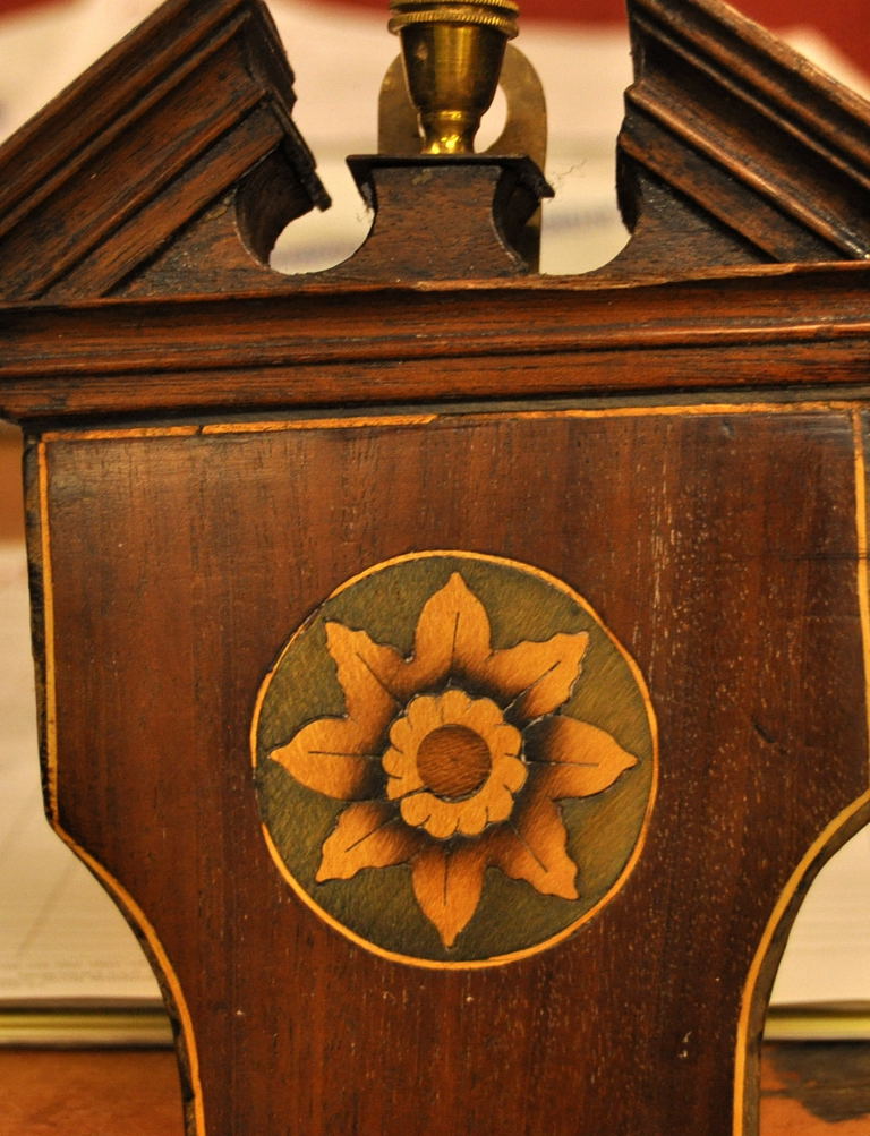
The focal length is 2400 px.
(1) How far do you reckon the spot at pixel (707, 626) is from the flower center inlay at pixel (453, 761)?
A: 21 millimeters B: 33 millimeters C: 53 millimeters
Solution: B: 33 millimeters
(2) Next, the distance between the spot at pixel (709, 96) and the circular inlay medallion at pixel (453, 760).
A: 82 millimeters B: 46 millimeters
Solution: A: 82 millimeters
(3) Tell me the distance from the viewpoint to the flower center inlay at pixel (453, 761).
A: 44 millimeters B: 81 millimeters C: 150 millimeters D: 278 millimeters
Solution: D: 278 millimeters
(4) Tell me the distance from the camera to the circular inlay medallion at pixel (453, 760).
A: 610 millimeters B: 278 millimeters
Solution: B: 278 millimeters
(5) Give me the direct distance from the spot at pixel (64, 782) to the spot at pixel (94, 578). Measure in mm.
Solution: 24 millimeters
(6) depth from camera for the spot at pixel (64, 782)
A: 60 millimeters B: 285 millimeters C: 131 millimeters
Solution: B: 285 millimeters
